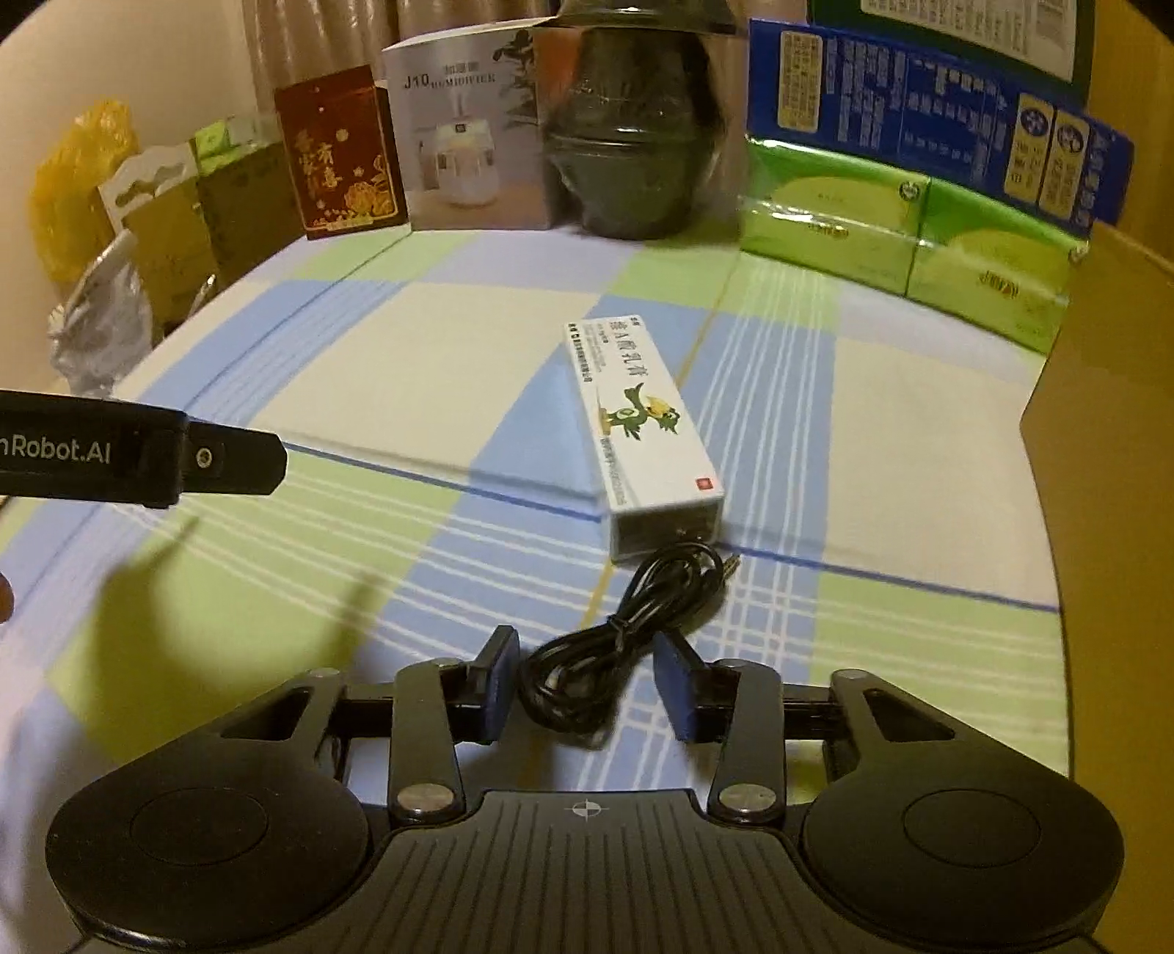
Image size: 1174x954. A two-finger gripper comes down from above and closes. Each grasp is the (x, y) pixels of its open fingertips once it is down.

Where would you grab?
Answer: [[562, 485], [732, 487]]

